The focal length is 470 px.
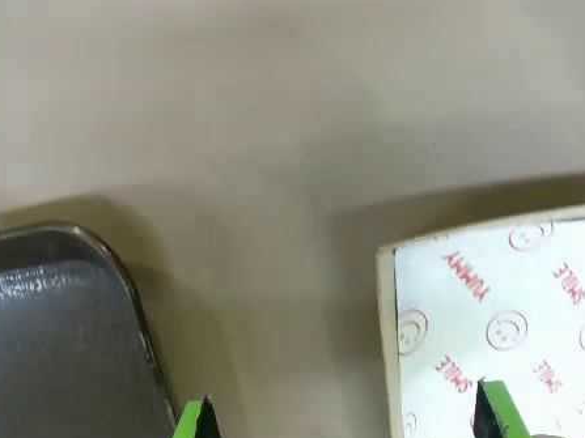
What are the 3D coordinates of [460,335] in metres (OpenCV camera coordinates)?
(0.066, 0.046, 0.175)

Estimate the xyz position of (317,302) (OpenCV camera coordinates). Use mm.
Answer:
(9, 32, 177)

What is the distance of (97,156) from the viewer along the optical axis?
0.17m

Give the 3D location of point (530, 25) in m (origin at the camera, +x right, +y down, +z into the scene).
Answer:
(0.086, -0.073, 0.150)

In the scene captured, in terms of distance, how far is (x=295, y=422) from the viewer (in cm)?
18.9

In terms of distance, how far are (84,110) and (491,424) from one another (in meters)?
0.17

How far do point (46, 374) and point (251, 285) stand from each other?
0.11 meters

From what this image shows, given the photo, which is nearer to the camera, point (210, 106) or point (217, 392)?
point (210, 106)

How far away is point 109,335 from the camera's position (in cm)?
18.4

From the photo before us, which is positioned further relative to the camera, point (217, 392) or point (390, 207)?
point (217, 392)

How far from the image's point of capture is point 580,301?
6.60 inches

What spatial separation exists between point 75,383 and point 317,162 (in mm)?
145

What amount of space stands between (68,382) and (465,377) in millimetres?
175

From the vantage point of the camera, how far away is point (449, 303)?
0.567ft

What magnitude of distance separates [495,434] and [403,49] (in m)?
0.13

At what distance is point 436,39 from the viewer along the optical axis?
6.07 inches

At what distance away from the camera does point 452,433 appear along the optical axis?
7.29 inches

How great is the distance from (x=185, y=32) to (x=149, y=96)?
2.6 cm

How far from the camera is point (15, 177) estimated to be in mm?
176

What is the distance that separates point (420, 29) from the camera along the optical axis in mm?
154

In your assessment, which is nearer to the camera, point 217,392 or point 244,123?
point 244,123
